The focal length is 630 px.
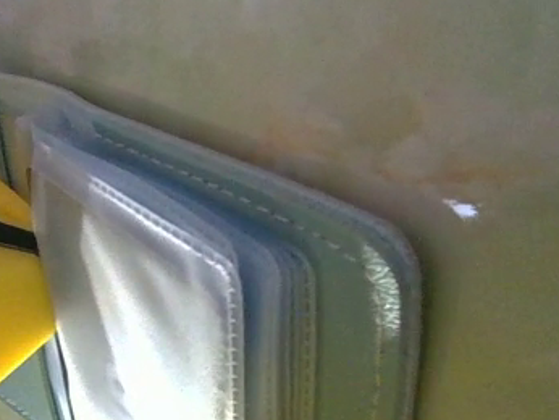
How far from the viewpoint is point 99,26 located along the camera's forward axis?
0.096 metres

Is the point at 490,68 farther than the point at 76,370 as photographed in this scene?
No

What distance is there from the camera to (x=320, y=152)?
7.0 cm

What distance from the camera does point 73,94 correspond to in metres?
0.103

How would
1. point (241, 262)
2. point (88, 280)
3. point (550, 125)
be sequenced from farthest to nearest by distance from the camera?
1. point (88, 280)
2. point (241, 262)
3. point (550, 125)

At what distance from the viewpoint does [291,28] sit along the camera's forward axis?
6.7 centimetres

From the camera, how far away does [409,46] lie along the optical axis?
58 mm

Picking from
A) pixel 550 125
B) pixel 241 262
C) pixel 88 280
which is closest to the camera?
pixel 550 125

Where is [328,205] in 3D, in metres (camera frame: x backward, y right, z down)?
(-0.069, 0.005, 0.000)

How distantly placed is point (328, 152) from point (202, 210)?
2.0 cm

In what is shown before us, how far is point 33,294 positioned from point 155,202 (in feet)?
0.134

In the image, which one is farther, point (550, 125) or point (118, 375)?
point (118, 375)

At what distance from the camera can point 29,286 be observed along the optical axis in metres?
0.107

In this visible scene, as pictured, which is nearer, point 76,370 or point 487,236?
point 487,236

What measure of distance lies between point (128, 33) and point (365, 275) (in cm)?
5.0

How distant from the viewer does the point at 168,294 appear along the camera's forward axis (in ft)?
0.278

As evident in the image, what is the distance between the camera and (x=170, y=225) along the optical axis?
0.079 metres

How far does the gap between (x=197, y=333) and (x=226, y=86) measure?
32 mm

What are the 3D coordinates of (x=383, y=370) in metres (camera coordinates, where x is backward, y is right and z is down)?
(-0.070, 0.011, 0.018)

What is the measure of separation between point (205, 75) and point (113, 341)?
0.159 feet

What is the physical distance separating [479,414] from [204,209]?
39 mm

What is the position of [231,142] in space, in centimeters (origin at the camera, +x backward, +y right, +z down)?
(-8.1, -0.6, -0.8)

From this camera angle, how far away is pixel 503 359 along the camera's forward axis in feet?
0.200
